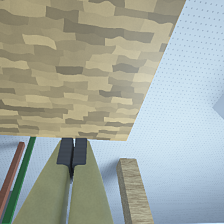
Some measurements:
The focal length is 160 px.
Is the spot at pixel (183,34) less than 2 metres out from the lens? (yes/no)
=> yes
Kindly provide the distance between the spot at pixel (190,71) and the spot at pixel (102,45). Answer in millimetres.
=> It comes to 1237 millimetres.
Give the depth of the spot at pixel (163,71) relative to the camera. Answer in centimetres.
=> That's 121.0 centimetres.
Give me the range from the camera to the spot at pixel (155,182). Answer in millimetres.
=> About 2450 millimetres.
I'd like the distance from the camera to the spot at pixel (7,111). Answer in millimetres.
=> I'd say 210 millimetres.
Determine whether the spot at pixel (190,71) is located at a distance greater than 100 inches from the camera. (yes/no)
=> no
